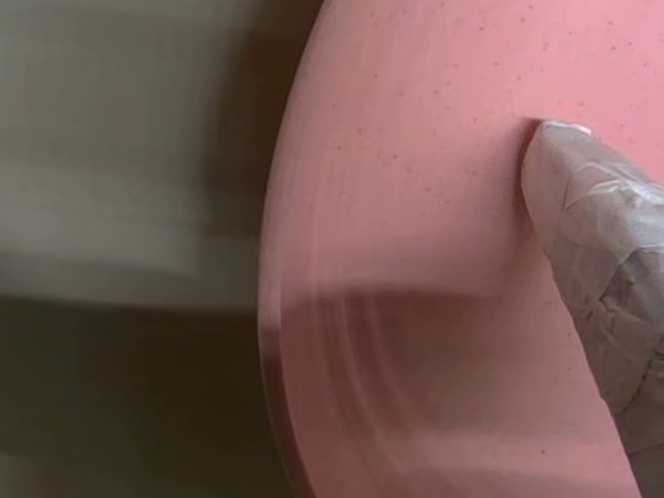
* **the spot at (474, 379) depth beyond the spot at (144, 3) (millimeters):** 34
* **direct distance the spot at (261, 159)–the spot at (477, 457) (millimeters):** 68
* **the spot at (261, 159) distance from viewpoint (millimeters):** 133
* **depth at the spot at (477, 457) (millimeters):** 154
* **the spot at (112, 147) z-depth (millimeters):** 124
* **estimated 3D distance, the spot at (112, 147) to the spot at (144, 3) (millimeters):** 24
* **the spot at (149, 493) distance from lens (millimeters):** 156
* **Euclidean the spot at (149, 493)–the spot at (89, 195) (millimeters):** 64
